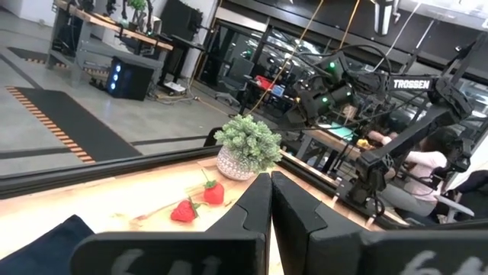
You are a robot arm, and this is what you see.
[request] I'm curious how wide the red toy fruit at pixel column 214, row 188 is.
1: 28.7 cm
2: 3.5 cm
3: 14.3 cm
4: 7.1 cm
[reply] 2
[request] How far does the red toy fruit at pixel column 214, row 188 lie from the point of view of this shot?
1: 80.7 cm
2: 147.4 cm
3: 44.2 cm
4: 24.2 cm
[reply] 3
